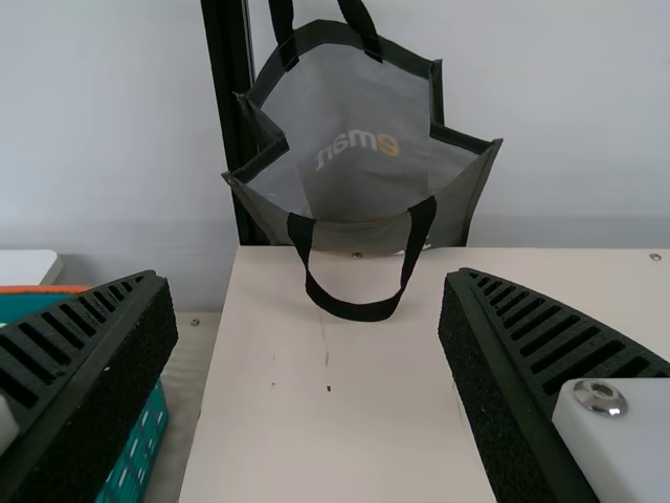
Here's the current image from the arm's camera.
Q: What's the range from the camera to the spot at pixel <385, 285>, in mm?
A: It's 537mm away.
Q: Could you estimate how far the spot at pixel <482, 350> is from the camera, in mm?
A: Close to 87mm.
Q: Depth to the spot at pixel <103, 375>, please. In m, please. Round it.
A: Looks like 0.08m.
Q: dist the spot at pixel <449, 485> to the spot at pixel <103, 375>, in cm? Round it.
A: Close to 37cm.
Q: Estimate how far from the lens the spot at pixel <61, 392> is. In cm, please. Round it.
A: I'd say 7cm.
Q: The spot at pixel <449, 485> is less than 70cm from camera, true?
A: yes
